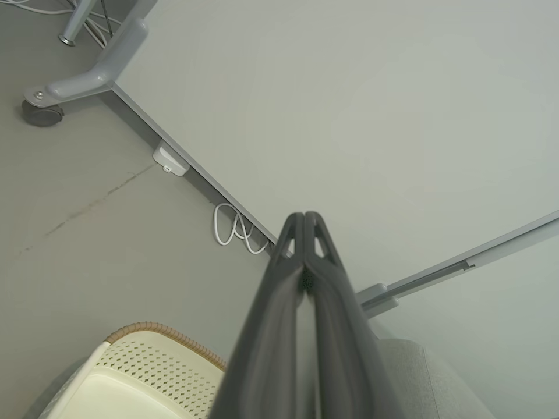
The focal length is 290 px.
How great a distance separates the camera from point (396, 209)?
0.740 m

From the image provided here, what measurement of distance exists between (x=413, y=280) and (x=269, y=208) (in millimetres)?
507

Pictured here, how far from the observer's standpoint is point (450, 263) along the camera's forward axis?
80.1 centimetres

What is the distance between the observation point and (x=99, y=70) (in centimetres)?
66.9

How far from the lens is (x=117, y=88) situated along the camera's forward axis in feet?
2.344

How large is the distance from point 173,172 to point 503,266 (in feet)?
3.233

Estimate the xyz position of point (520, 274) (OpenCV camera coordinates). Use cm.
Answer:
(71.5, 19.6, 76.3)

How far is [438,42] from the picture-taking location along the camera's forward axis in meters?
0.519

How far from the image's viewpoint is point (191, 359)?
17.89 inches

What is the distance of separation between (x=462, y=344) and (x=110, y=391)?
3.541ft

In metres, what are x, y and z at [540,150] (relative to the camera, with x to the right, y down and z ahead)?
(0.604, -0.137, 0.579)

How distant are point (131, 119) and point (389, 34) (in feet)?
2.230

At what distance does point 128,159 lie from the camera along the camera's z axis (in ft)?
2.385

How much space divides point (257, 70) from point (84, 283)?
1.738ft

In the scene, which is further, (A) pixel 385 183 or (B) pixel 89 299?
(A) pixel 385 183

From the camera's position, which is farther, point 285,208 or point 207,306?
point 285,208

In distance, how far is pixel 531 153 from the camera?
588 mm

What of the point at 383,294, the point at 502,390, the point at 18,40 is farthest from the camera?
the point at 502,390

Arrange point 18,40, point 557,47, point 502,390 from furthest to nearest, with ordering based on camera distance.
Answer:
1. point 502,390
2. point 18,40
3. point 557,47

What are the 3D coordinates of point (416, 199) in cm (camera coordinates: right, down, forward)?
(36.1, -2.5, 71.3)

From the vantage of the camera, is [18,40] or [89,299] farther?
[18,40]

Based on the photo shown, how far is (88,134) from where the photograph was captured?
680mm

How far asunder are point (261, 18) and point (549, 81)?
60.8cm
